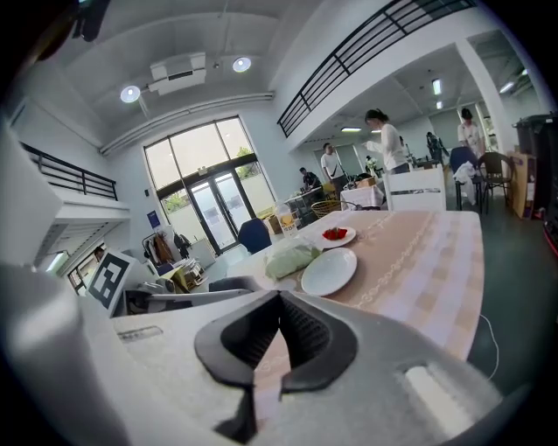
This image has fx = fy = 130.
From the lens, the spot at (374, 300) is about 0.18 meters away.
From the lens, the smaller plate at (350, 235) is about 0.42 meters away.
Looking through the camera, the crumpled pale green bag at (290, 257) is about 0.36 meters away.
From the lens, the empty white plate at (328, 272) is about 0.30 meters away.
